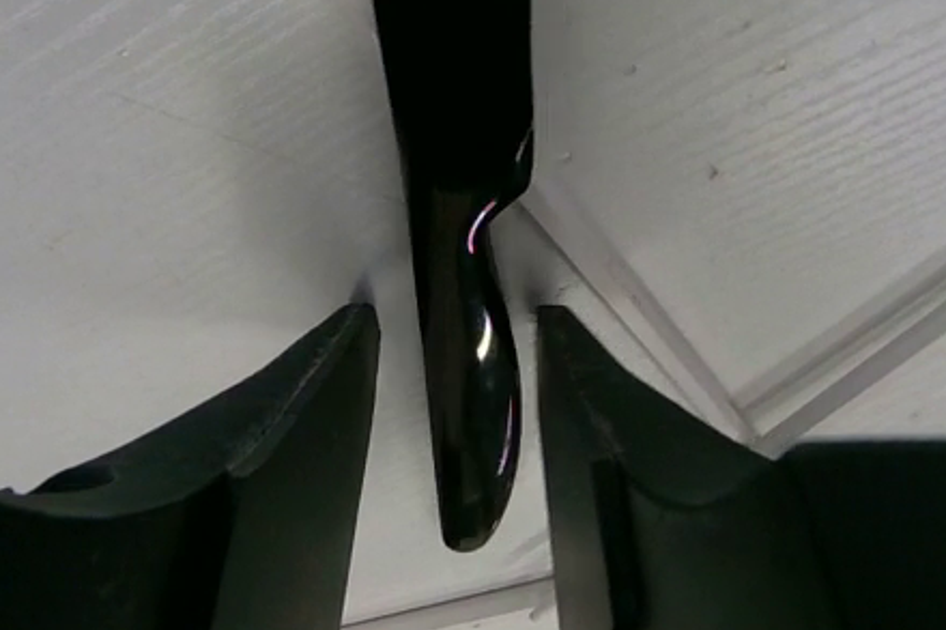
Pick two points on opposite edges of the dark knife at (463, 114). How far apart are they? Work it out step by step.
True size: about 1.9 cm
Endpoints: (394, 123), (531, 106)
Size in the image = sqrt((531 - 394)^2 + (123 - 106)^2) = 138 px
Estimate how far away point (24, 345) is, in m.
0.143
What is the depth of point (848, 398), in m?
0.178
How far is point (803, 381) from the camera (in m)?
0.173
